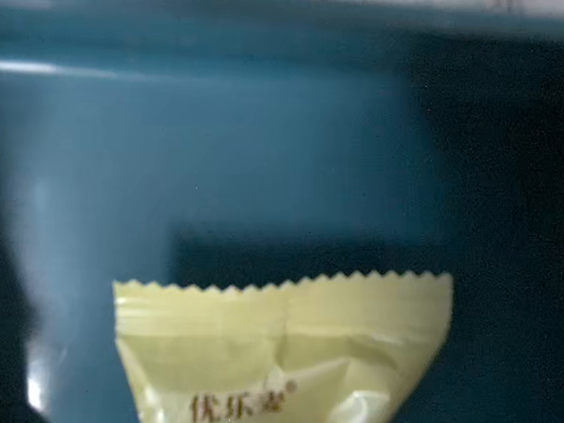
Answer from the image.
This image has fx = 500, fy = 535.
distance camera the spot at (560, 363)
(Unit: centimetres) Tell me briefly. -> Around 11.8cm.
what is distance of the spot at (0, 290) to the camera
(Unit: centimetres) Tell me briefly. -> Looks like 8.7cm.
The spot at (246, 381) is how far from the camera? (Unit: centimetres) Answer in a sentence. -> It's about 7.4cm away.
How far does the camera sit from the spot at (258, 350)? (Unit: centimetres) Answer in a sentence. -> It's about 7.6cm away.
